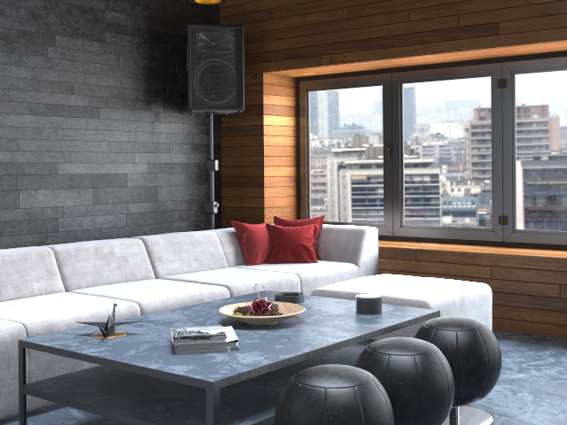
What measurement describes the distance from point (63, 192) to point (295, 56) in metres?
2.16

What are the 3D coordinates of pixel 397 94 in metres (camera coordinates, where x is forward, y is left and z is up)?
(6.37, -0.93, 0.97)

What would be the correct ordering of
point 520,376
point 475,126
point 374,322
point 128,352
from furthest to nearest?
point 475,126 → point 520,376 → point 374,322 → point 128,352

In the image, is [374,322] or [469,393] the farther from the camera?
[374,322]

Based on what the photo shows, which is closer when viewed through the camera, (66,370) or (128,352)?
(128,352)

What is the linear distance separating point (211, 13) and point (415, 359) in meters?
4.69

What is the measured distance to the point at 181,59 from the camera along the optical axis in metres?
6.61

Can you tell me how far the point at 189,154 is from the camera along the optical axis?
672 cm

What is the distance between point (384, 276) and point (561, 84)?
1.99 m

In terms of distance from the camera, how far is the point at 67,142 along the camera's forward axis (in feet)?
18.9

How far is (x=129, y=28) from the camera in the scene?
20.2 ft

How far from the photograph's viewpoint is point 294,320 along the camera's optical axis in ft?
12.0

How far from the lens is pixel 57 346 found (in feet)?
10.5

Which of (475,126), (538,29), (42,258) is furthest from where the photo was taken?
(475,126)

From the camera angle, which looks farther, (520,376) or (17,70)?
(17,70)

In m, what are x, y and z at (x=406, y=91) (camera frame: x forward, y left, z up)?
(6.34, -1.00, 0.99)

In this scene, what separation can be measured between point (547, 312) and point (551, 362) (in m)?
0.74

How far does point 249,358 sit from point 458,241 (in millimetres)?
3505

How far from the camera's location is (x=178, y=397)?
314 centimetres

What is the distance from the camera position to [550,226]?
5.65 m

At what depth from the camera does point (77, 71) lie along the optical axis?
5803 millimetres

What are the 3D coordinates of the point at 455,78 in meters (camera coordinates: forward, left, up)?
(6.05, -1.34, 1.05)

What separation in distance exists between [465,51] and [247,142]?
2142 millimetres
